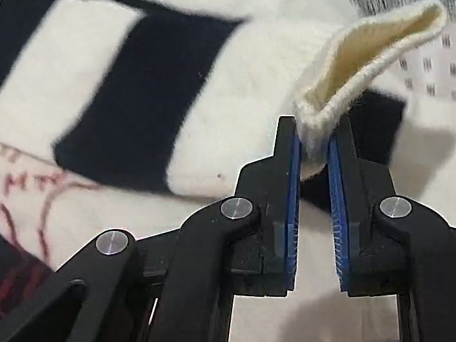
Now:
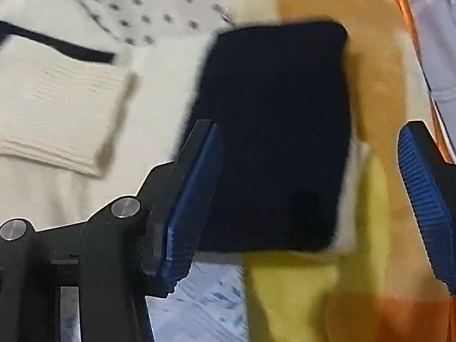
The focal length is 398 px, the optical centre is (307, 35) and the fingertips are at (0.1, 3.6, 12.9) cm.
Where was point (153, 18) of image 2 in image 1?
[436, 66]
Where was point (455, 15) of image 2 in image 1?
out of view
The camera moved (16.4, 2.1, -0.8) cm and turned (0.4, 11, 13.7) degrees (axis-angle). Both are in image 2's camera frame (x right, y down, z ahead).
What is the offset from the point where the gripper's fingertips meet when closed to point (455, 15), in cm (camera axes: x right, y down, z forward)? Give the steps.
Match in image 1: out of view, so can't triangulate
Depth by eye ≈ 31.4 cm
Right of the camera ≈ 12.2 cm
Down from the camera ≈ -1.6 cm
Offset = (right, down, depth) - fingertips = (12.2, -1.6, 31.4) - (0.1, 3.6, 12.9) = (12.1, -5.2, 18.5) cm
Would closing now pinch that exact spot? no
